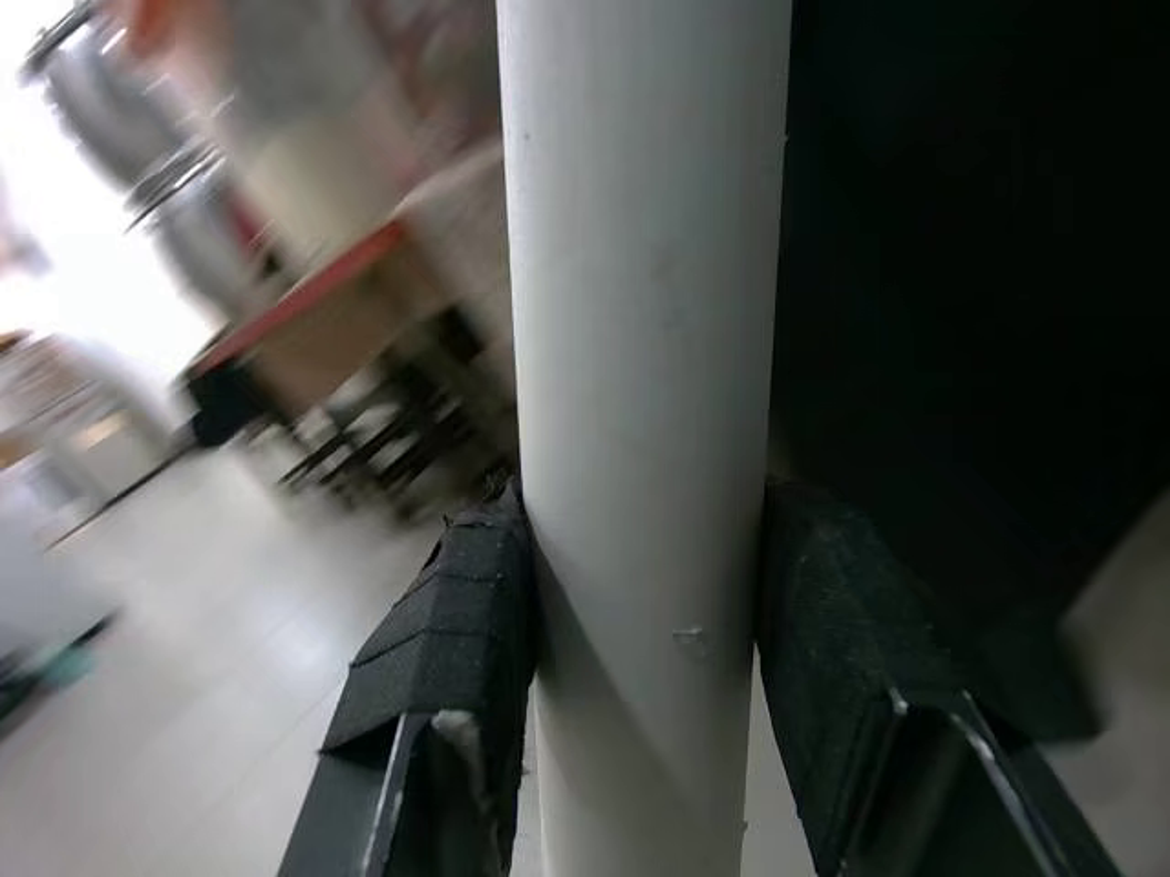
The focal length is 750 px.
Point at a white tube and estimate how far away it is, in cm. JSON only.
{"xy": [644, 105], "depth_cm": 6.8}
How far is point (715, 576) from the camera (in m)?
0.08
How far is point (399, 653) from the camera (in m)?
0.07
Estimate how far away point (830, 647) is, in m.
0.07
